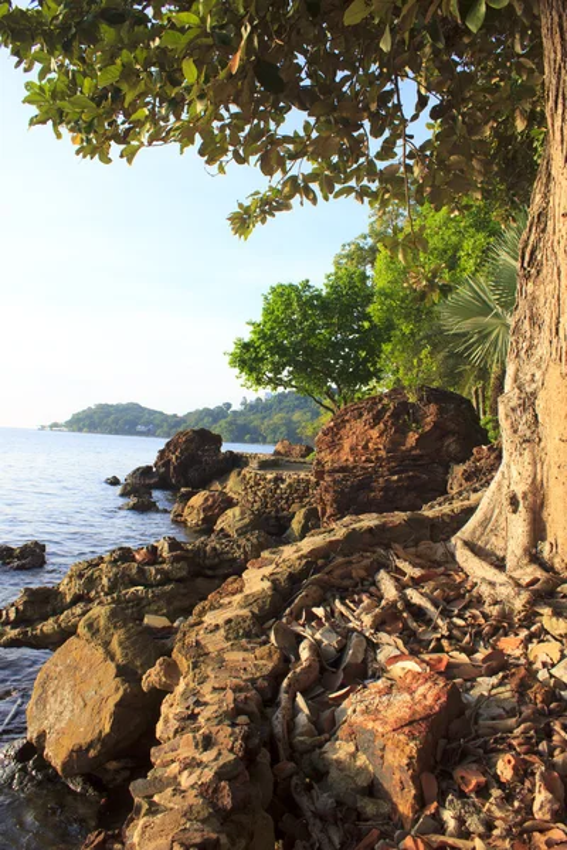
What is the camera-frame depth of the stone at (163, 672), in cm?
388.1
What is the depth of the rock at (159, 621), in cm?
529.9
